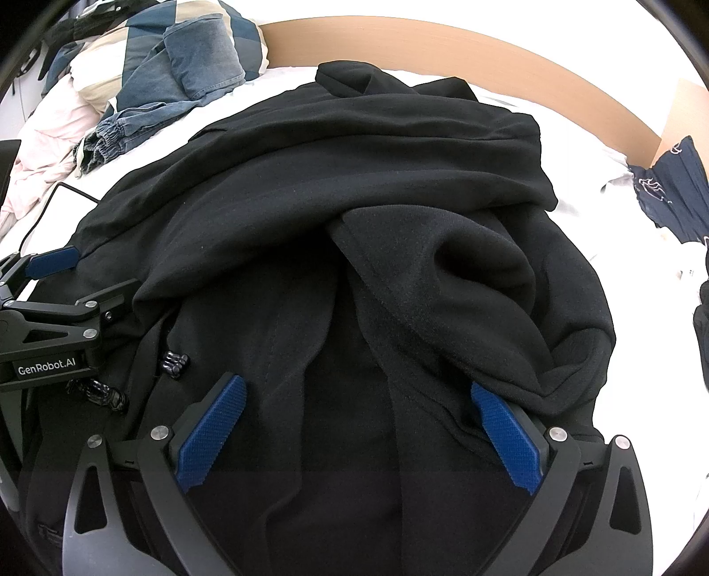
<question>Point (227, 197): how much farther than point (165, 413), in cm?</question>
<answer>4.0</answer>
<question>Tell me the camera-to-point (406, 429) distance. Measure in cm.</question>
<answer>8.9</answer>
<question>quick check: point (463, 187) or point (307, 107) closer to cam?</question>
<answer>point (463, 187)</answer>
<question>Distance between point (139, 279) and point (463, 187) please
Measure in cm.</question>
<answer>18.5</answer>
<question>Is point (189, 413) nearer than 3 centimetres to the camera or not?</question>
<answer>Nope</answer>
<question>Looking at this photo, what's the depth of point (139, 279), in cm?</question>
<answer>12.3</answer>
